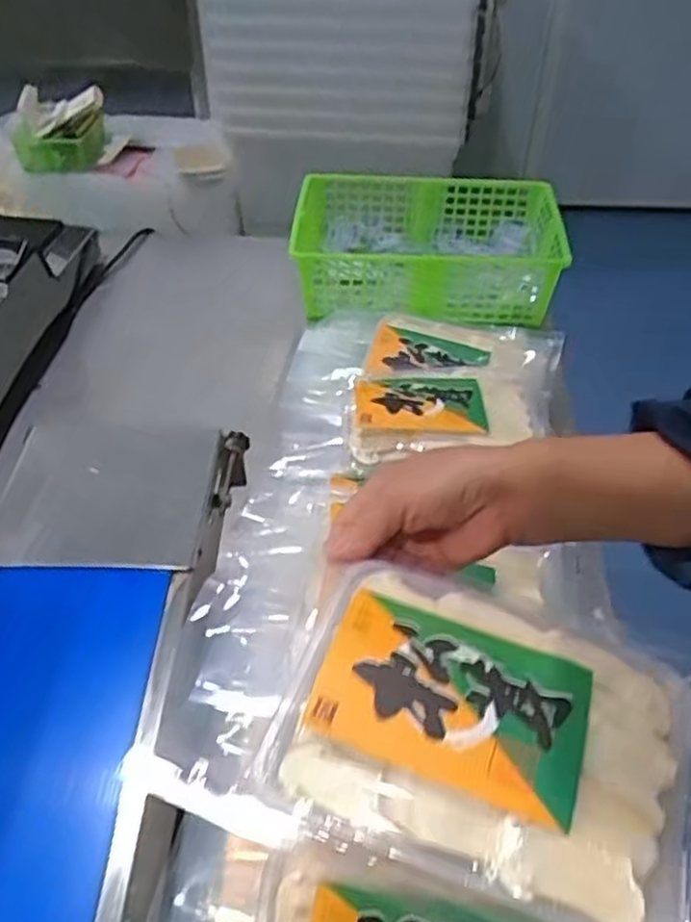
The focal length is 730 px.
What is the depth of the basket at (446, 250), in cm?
99.4
